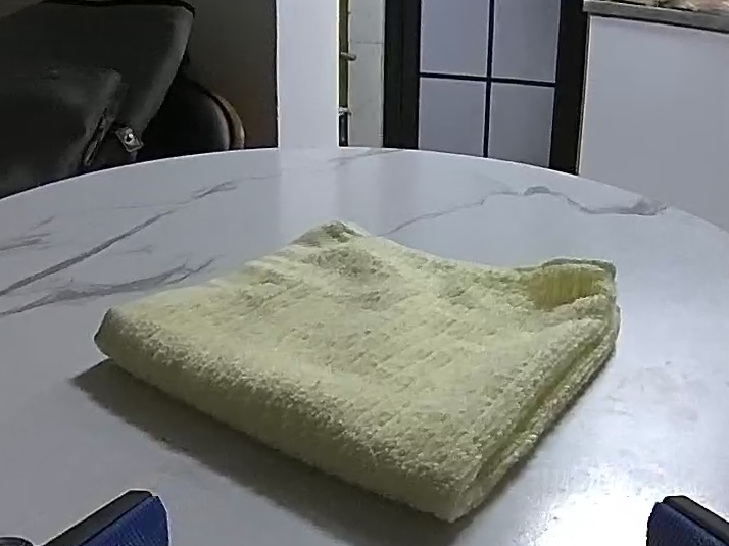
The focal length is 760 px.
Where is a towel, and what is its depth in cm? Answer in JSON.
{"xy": [401, 369], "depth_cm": 27.0}
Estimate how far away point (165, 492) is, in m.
0.230
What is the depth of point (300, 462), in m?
0.246
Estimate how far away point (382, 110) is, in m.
2.655
